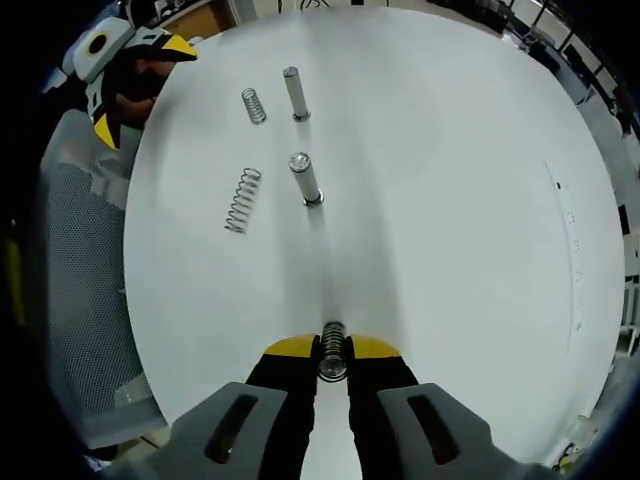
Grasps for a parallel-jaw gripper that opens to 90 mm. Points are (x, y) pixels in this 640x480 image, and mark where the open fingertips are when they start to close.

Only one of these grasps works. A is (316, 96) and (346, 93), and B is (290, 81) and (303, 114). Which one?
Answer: B

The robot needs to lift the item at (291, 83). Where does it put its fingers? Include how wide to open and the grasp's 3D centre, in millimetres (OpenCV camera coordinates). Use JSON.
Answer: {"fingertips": [[265, 103], [329, 91]], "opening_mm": 55, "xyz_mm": [-26, -125, 145]}

